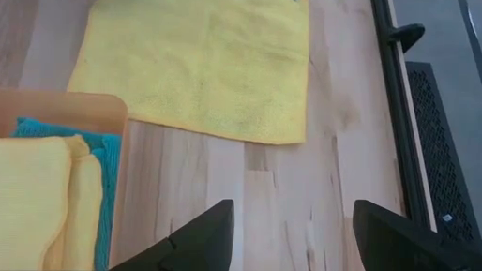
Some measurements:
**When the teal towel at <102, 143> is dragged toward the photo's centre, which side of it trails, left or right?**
left

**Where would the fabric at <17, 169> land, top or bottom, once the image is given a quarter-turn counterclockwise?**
bottom

